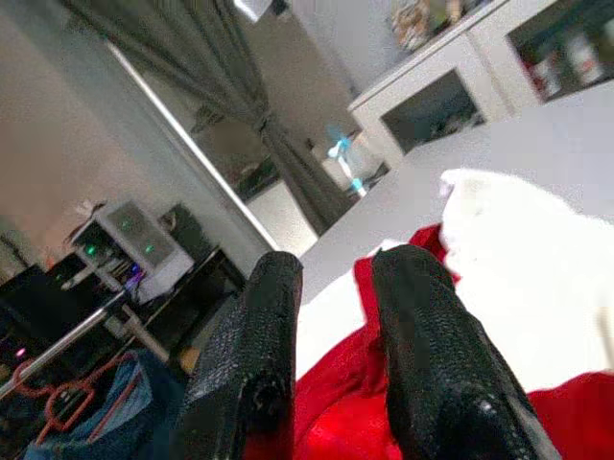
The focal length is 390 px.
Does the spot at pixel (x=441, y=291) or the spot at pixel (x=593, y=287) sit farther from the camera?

The spot at pixel (x=593, y=287).

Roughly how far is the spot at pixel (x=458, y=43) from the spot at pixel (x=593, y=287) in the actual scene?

Around 0.919 m.

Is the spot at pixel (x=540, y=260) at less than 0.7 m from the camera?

Yes.

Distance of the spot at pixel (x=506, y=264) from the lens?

Around 0.335 m.

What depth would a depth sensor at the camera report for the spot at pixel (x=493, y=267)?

Around 0.340 m.

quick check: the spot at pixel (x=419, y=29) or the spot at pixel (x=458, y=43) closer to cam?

The spot at pixel (x=458, y=43).

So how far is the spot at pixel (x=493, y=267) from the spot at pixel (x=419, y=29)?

Around 1.210 m.

